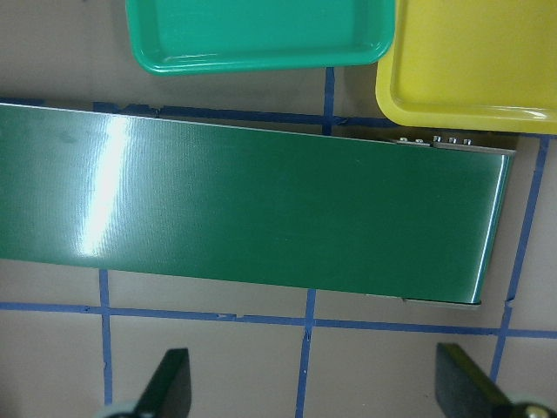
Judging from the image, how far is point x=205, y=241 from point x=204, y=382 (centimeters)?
about 22.3 centimeters
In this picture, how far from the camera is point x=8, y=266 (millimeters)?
about 473 millimeters
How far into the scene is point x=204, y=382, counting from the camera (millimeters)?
about 509 millimeters
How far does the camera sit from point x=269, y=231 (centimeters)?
about 38.6 centimeters
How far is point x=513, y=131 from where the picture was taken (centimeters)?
about 40.6 centimeters
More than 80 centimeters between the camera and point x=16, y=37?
no
